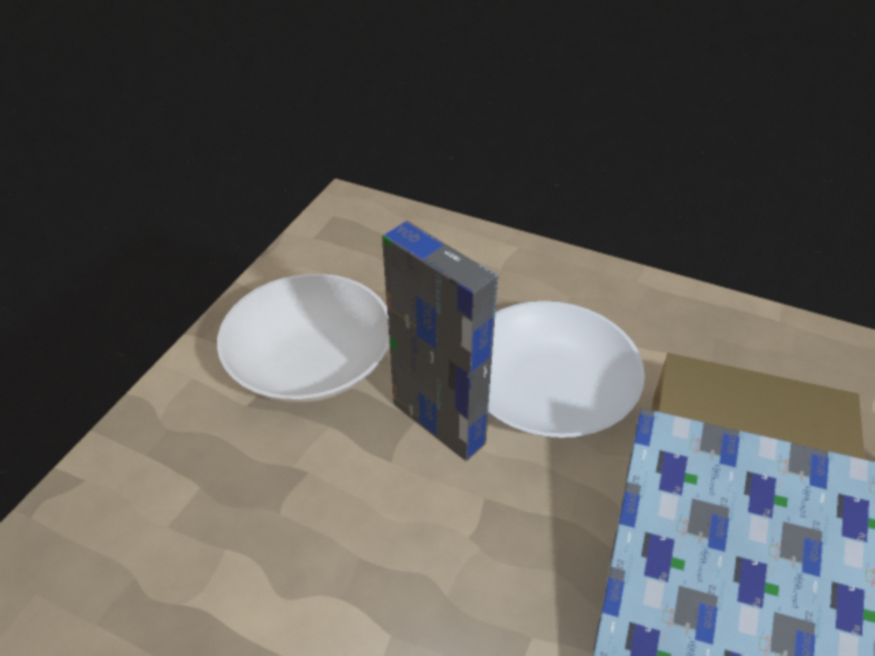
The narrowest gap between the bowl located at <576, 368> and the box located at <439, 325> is 0.3 inches.
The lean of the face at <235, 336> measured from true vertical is 36°.
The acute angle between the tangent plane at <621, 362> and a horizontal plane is 43°.
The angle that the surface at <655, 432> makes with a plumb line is 72°.
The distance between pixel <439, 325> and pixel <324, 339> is 7.2 inches.
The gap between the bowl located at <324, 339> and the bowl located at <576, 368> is 2.3 inches.
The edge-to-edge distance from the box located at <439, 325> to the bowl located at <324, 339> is 0.6 inches.
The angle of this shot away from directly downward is 44°.
